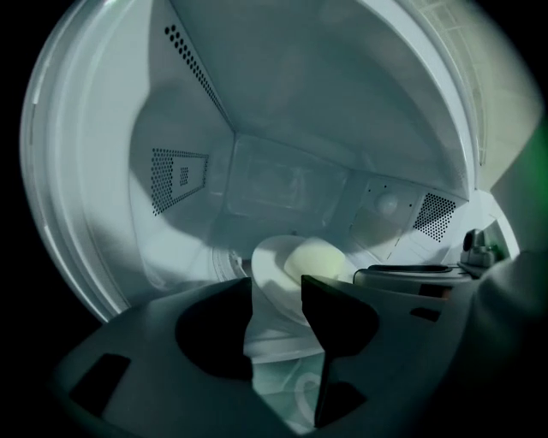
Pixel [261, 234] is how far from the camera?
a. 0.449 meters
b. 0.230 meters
b.
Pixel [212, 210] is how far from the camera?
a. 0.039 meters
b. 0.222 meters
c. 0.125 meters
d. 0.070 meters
b.
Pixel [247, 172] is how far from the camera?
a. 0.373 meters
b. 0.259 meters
b.
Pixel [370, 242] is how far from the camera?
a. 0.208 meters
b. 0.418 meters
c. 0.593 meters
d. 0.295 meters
a.
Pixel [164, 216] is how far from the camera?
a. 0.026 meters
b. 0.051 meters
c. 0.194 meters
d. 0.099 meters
d.
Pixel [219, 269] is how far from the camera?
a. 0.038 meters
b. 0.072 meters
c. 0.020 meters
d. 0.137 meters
d.
